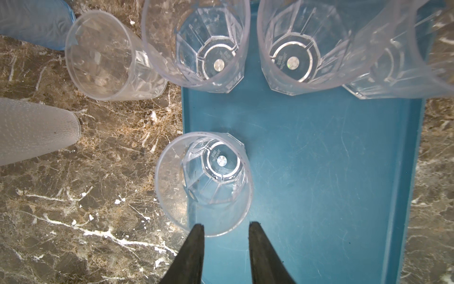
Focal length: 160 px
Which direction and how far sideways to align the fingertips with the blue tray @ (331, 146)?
right: 12.8 cm
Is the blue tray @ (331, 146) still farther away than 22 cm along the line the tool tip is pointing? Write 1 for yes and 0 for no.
0
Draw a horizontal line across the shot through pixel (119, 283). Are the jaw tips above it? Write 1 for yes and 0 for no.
1
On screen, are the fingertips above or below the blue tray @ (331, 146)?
below
